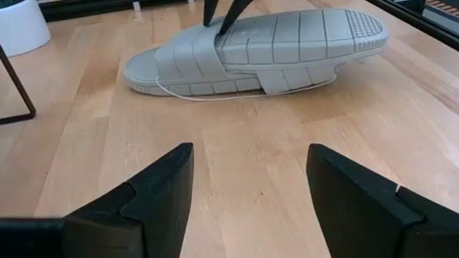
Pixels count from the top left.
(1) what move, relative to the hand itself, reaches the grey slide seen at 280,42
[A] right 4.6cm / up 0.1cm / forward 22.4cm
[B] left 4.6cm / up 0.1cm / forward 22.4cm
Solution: [A] right 4.6cm / up 0.1cm / forward 22.4cm
